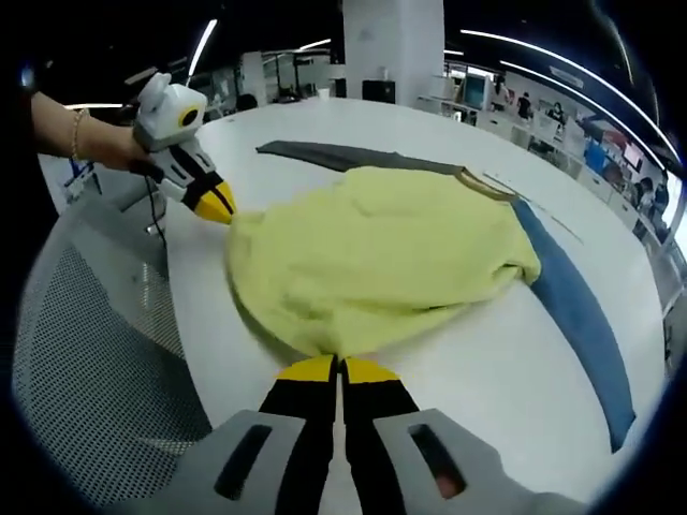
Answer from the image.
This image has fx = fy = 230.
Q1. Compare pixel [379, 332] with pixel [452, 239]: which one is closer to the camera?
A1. Pixel [379, 332]

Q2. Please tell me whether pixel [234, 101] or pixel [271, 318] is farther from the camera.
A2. Pixel [234, 101]

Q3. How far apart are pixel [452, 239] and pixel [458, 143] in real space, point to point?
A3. 49.2 cm

